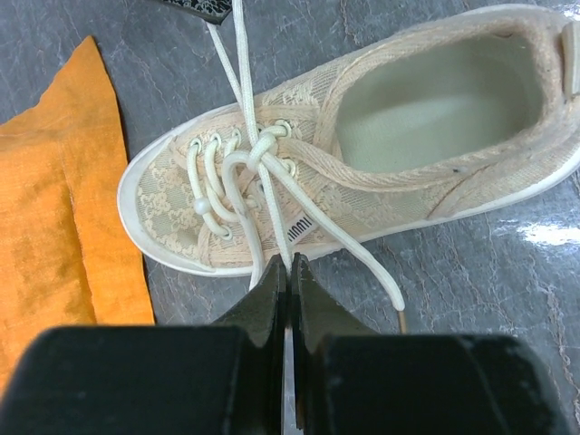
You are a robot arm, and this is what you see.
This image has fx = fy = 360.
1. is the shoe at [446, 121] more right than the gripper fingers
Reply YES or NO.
YES.
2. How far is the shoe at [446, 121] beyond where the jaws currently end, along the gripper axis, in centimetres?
3
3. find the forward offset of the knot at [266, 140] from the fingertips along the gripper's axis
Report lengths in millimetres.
25
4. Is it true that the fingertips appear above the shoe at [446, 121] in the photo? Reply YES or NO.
NO.
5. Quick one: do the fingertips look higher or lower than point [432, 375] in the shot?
Higher.
